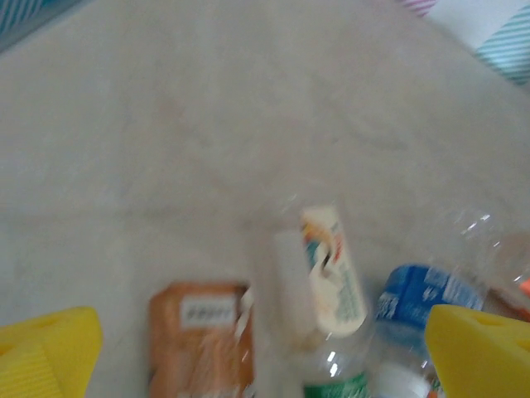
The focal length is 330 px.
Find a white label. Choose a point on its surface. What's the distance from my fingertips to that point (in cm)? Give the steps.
Where the fingertips would meet: pixel (263, 323), depth ≈ 9.3 cm
White label: pixel (201, 311), depth ≈ 16.5 cm
Ahead = object depth − fingertip depth = 16.5 − 9.3 = 7.2 cm
Right of the fingertips ≈ -3.1 cm
Down from the fingertips ≈ 2.1 cm
Distance = √(ahead² + right² + down²) = √(7.2² + (-3.1)² + 2.1²) = 8.1 cm
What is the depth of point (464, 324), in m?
0.077
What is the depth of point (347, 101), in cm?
34.0
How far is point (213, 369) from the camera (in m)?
0.158
